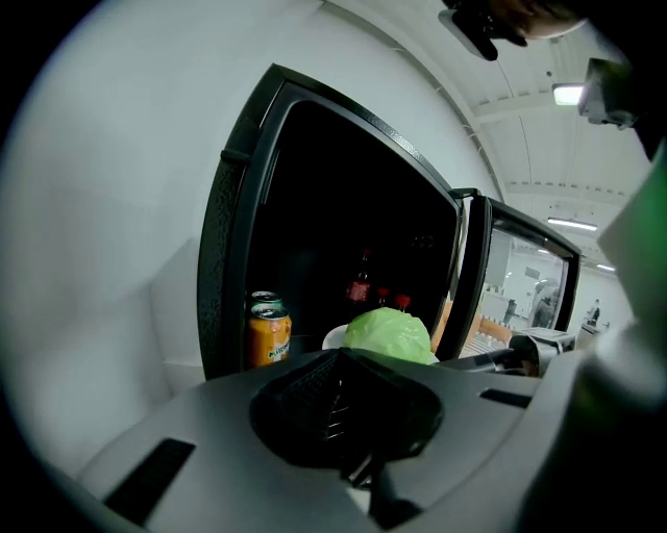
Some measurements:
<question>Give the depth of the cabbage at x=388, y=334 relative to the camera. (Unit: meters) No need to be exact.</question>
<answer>Its depth is about 0.15 metres.</answer>
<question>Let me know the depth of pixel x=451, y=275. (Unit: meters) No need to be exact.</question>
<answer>The depth is 0.26 metres.</answer>
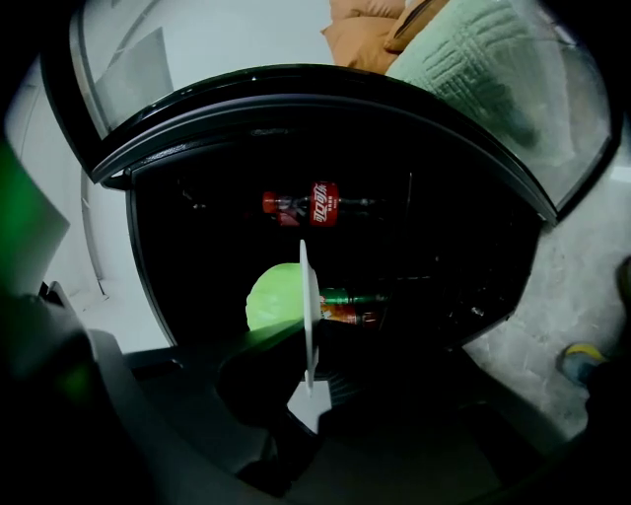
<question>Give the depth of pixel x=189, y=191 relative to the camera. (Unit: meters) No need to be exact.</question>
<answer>Its depth is about 0.16 metres.</answer>
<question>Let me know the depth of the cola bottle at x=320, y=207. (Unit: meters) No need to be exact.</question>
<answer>The depth is 0.16 metres.</answer>
